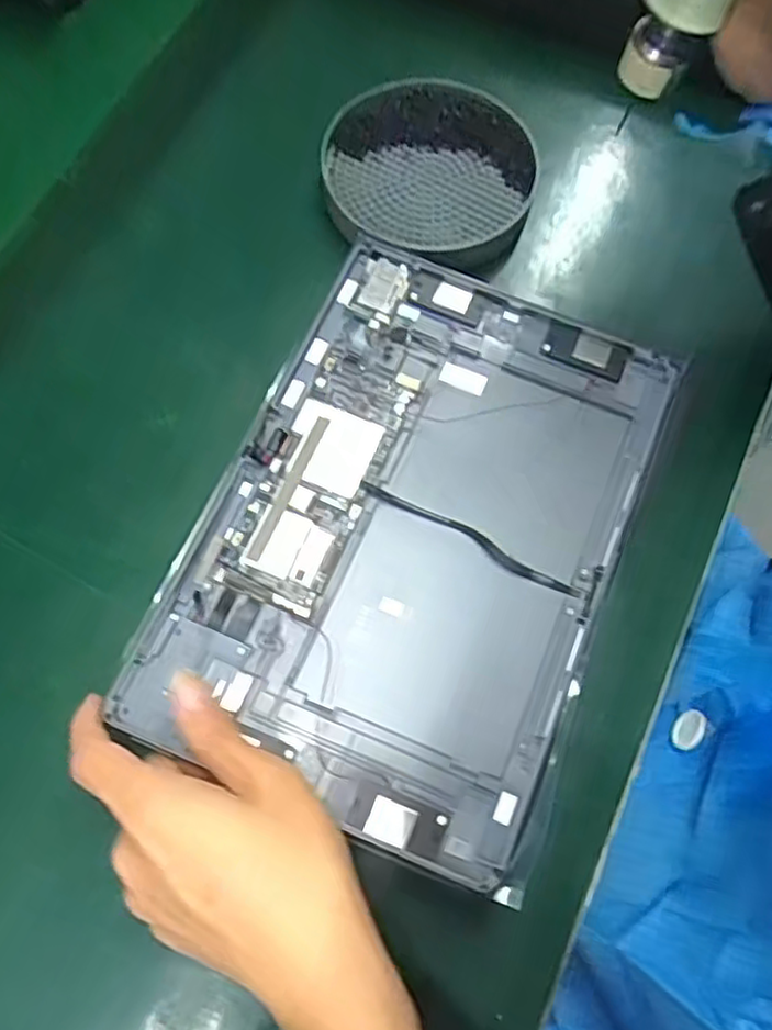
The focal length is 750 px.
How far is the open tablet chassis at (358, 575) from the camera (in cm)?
32.6
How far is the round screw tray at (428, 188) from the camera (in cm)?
40.1
